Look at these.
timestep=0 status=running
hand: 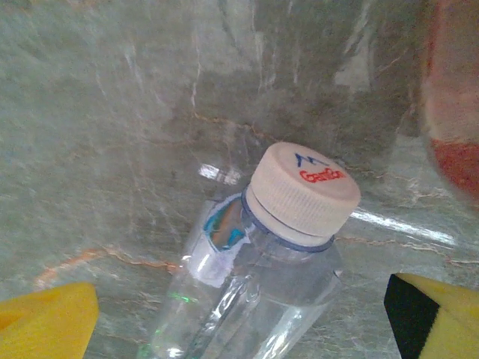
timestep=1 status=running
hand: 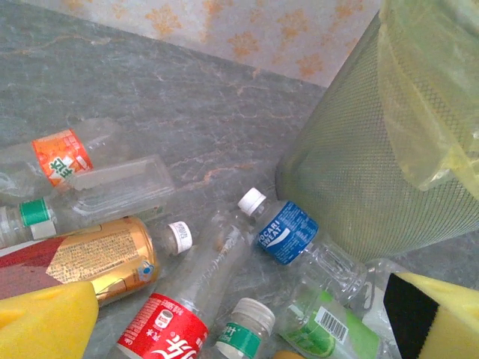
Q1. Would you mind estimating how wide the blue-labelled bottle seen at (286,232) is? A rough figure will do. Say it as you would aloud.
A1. Six centimetres.

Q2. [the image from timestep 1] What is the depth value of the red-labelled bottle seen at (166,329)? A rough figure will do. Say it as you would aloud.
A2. Twenty-three centimetres.

